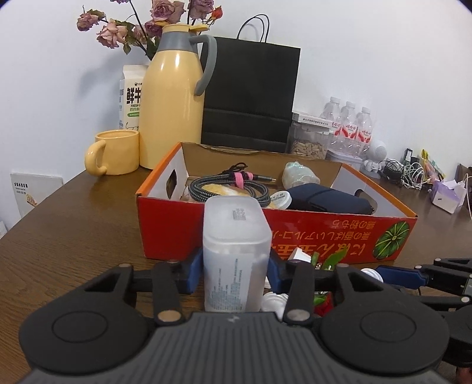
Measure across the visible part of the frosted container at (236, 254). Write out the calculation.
Real size ≈ 3.7 cm
Edge pixels: (203, 254), (269, 254)
Size in the image = 269 - 203 = 66 px
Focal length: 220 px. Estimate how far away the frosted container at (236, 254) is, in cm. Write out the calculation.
Distance from the camera = focal length * real size / size in the image = 220 * 3.7 / 66 = 12.3 cm
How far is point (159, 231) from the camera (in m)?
0.190
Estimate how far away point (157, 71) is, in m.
0.356
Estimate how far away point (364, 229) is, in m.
0.205
